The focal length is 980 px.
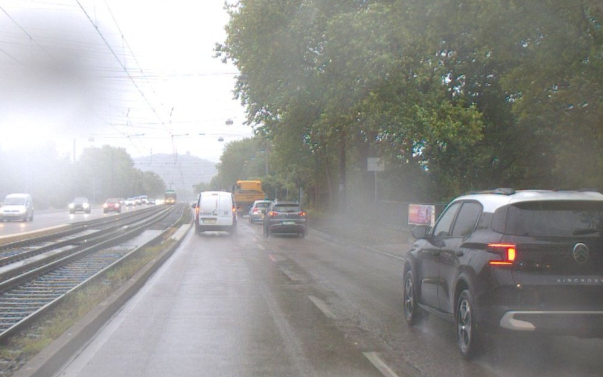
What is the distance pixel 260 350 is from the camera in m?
9.79

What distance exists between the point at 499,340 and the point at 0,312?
8740mm

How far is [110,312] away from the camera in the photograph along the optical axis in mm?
12306

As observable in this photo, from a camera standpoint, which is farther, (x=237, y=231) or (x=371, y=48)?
(x=371, y=48)

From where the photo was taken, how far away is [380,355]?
9702 mm

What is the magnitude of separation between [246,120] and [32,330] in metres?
52.4

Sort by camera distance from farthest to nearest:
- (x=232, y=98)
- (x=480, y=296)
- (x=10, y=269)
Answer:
(x=232, y=98), (x=10, y=269), (x=480, y=296)

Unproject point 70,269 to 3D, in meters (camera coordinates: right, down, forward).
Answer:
(-5.48, 1.83, 22.94)

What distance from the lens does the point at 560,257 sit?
857cm

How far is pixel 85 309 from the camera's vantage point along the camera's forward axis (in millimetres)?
13301

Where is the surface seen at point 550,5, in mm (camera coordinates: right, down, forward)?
(6921, -4855, 27662)

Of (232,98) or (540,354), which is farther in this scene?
(232,98)

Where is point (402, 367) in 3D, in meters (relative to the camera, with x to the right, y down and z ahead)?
(0.93, 1.57, 9.06)

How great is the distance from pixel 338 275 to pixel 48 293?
5.69m

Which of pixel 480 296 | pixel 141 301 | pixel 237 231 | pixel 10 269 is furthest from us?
pixel 237 231

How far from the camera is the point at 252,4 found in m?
52.9

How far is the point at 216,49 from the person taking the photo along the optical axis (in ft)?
177

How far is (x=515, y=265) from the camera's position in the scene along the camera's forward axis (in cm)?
861

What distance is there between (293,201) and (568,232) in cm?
3142

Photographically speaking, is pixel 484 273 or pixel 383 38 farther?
pixel 383 38

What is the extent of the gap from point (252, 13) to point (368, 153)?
42.6 feet

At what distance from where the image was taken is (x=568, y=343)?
851cm

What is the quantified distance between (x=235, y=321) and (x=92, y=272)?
35.0 ft
